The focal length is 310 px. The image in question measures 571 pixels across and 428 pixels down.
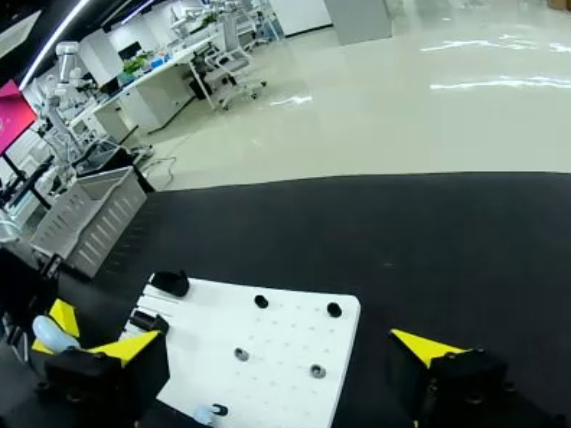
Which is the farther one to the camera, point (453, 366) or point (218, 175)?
point (218, 175)

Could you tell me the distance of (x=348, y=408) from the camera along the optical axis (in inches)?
8.24

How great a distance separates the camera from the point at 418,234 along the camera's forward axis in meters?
0.304

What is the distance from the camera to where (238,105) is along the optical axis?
3.110 m

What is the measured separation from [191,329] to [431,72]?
2683 mm

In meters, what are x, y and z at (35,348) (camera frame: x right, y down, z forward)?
(-0.261, 0.135, 0.213)

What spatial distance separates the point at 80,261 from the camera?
0.464 m

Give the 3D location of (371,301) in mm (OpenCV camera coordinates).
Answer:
(81, 83, 273)

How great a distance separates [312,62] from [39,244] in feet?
11.249

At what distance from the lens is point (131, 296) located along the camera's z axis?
40.8cm

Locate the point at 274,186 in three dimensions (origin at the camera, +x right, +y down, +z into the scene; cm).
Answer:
(-1.6, -4.1, 45.8)

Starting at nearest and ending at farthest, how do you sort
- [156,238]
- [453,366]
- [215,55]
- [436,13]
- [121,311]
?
[453,366]
[121,311]
[156,238]
[215,55]
[436,13]

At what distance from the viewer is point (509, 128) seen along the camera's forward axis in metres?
1.426

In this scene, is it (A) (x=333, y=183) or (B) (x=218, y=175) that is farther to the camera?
(B) (x=218, y=175)

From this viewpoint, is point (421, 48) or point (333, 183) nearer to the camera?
point (333, 183)

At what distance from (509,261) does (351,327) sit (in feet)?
0.564

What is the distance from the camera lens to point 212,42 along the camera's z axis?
3.339 metres

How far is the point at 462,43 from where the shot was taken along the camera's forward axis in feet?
8.076

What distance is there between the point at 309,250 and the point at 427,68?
265.5 centimetres

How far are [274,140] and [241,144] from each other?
0.310m

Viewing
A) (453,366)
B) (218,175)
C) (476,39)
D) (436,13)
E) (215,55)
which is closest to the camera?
(453,366)

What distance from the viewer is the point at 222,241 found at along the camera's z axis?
415 millimetres

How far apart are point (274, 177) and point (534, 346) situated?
5.856ft
